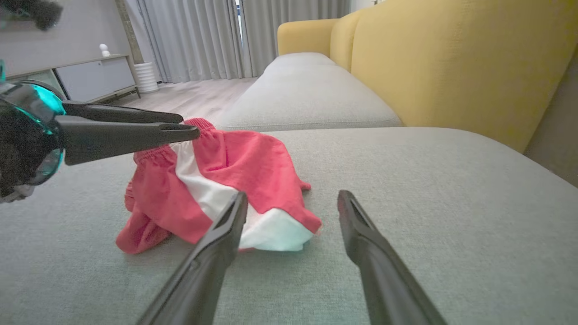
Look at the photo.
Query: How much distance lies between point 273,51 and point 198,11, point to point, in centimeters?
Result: 117.6 centimeters
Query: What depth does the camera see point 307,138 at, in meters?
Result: 0.405 meters
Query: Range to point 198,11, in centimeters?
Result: 306.6 centimeters
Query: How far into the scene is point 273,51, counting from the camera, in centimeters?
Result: 329.7 centimeters
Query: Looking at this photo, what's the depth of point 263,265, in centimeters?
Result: 19.1 centimeters
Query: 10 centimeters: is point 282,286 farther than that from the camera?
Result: Yes
